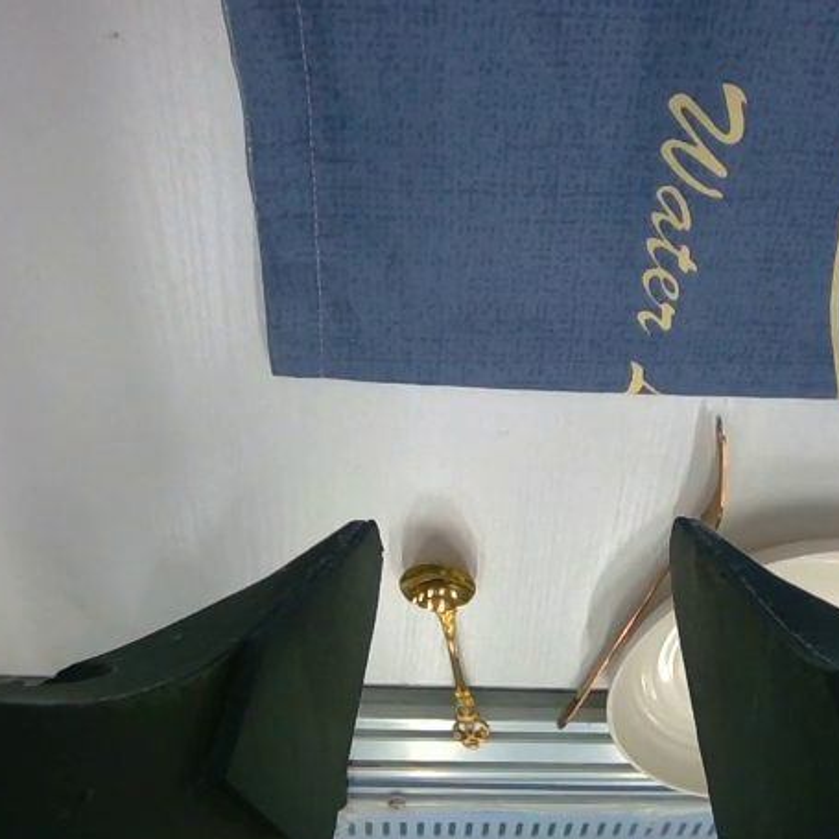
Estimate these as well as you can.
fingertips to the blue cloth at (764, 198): 167 mm.
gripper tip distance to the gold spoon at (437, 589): 196 mm.
